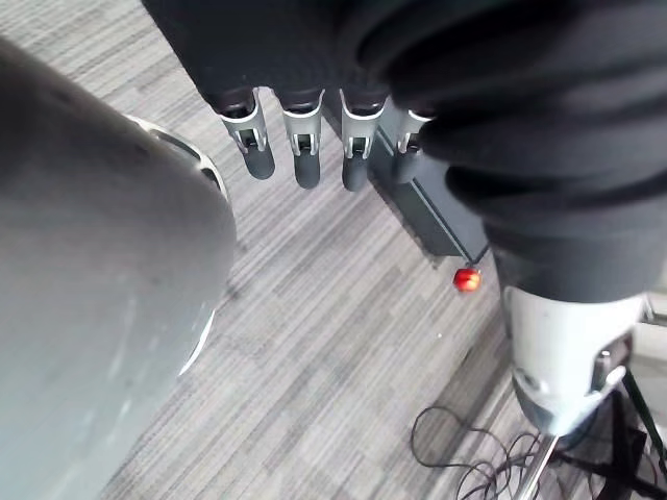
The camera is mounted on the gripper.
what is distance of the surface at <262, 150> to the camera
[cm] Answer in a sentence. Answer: The z-distance from the camera to the surface at <262, 150> is 14.9cm.
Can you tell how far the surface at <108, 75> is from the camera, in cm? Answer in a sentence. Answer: The range from the camera to the surface at <108, 75> is 53.6cm.
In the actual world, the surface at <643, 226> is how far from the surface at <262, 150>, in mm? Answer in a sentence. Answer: The distance separating the surface at <643, 226> and the surface at <262, 150> is roughly 138mm.
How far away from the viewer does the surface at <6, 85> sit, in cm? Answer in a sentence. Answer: Looking through the camera, the surface at <6, 85> is about 7.5cm away.
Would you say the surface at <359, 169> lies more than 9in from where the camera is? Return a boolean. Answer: false
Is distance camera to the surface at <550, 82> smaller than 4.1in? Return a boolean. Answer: true
